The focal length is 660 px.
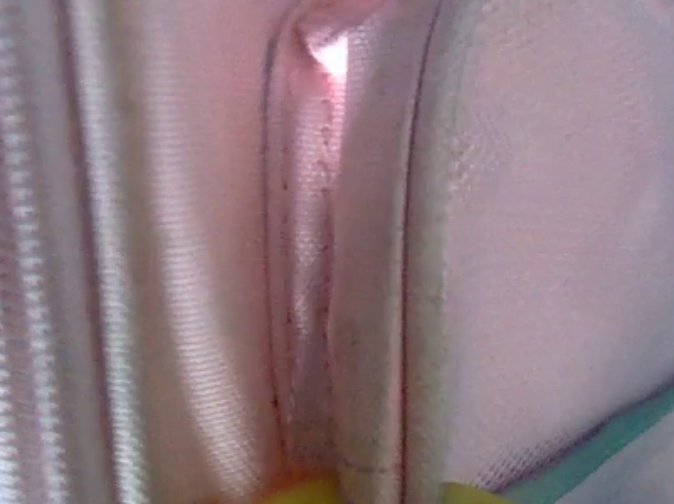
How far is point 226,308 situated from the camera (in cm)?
9.1

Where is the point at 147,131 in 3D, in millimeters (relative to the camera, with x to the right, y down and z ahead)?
(-23, -15, 84)

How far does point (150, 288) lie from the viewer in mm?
85

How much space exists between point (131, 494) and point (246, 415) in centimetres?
1.7

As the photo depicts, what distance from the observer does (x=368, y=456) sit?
0.076 m

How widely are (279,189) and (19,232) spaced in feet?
0.122

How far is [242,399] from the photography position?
0.091m

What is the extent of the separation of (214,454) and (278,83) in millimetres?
55

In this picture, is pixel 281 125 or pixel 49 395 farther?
pixel 281 125

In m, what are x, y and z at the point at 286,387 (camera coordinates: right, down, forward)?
(-0.007, 0.020, 0.094)

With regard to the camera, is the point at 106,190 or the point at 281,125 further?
the point at 281,125

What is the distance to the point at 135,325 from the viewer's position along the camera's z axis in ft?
0.273

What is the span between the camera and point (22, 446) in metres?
0.077

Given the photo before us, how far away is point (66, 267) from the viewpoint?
77mm

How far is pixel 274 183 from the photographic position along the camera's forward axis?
9.9cm

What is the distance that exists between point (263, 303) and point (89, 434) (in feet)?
0.094
